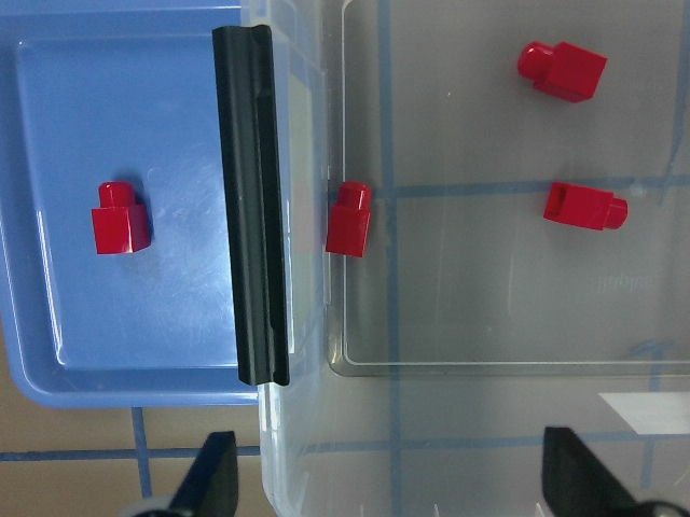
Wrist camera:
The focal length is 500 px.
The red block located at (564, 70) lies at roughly 36.8 cm from the camera.
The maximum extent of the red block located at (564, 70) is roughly 6.0 cm.
